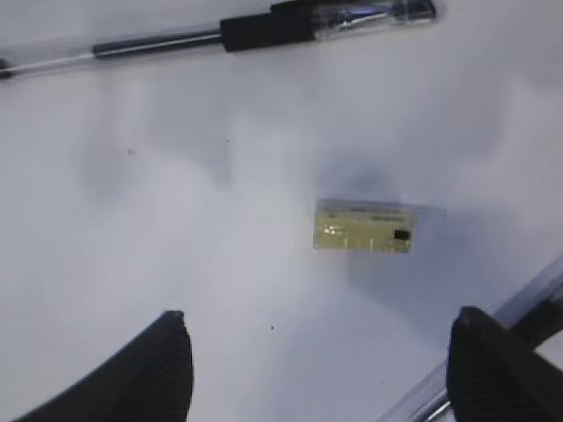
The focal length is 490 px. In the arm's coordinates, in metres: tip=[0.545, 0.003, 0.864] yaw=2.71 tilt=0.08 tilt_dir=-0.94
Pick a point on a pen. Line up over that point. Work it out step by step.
Pen: at (297, 20)
Where the gripper would land: (324, 247)
Error right in the picture: about -0.010 m
Error up in the picture: about 0.069 m
Picture right, in the arm's axes = (cos(yaw), sin(yaw)) = (cos(2.71), sin(2.71)) = (-0.908, 0.418)
Picture up, in the arm's axes = (-sin(yaw), cos(yaw)) = (-0.418, -0.908)
Move = error right * picture right + error up * picture up = -0.010 * (-0.908, 0.418) + 0.069 * (-0.418, -0.908) = (-0.020, -0.067) m
New position = tip + move = (0.545, 0.003) + (-0.020, -0.067) = (0.525, -0.064) m
Distance to move = sqrt((-0.020)^2 + (-0.067)^2) = 0.070 m
Lined up already (within 0.02 m)? 0.070 >= 0.02, so no
